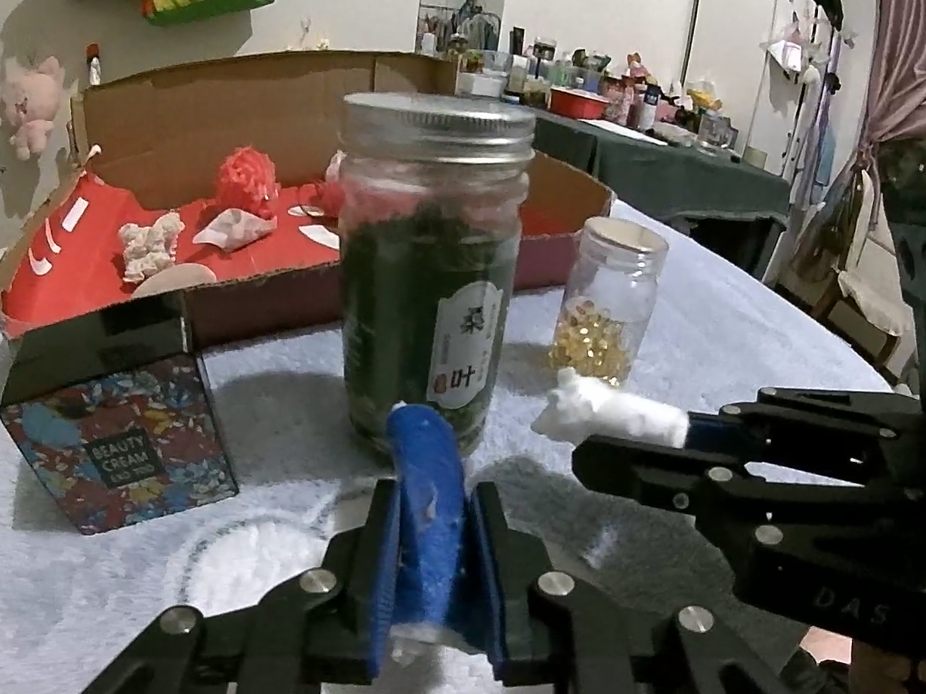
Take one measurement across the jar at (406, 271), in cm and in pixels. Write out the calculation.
True size ~ 5.2 cm
Endpoints: (341, 268), (513, 278)
Size in the image = sqrt((513 - 341)**2 + (278 - 268)**2) = 172 px
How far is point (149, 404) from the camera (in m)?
0.12
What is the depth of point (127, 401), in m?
0.11
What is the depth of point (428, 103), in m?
0.11
